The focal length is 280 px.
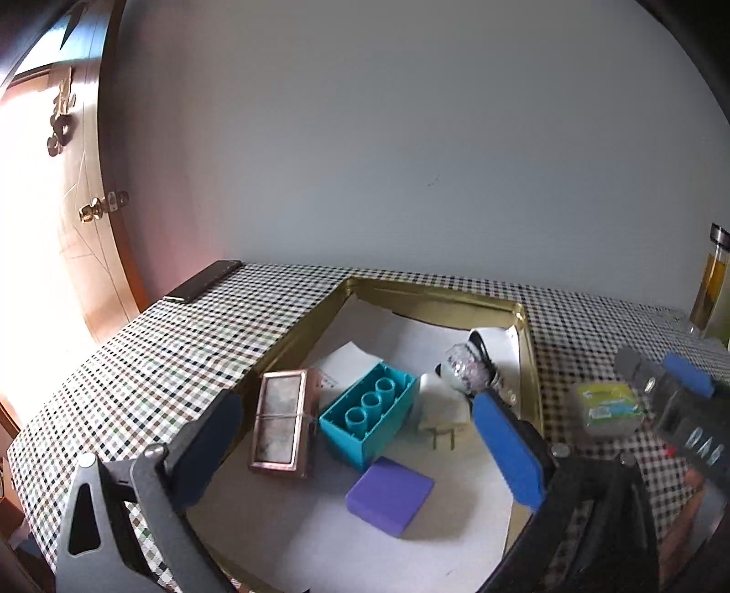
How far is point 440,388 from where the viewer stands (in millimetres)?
192

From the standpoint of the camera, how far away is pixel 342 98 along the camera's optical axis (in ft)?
1.12

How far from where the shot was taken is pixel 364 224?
0.44m

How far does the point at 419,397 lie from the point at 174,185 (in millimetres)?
690

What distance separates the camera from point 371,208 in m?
0.42

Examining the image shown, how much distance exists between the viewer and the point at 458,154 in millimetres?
337

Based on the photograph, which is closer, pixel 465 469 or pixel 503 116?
pixel 465 469

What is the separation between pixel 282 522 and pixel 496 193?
0.45 metres

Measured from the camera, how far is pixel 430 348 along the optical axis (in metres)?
0.27

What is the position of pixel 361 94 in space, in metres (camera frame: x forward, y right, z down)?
(0.328, 0.007, -0.330)

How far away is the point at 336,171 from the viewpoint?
40.9 centimetres

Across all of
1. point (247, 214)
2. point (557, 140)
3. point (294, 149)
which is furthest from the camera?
point (247, 214)

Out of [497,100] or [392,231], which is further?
[392,231]

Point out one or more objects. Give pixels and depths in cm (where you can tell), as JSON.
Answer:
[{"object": "purple block", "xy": [390, 495], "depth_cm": 12.7}, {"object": "sparkly hair tie", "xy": [464, 371]}, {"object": "wooden door", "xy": [86, 219]}, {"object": "teal brick", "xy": [369, 415], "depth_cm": 16.0}, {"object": "copper-framed case", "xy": [280, 423], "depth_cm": 16.0}, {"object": "dark phone", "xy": [206, 280], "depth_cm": 44.3}]

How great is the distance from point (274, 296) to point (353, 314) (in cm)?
14.9

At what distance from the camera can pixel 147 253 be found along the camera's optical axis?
67.6 centimetres

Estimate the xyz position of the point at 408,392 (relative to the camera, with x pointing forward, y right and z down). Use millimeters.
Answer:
(173, 33, 52)
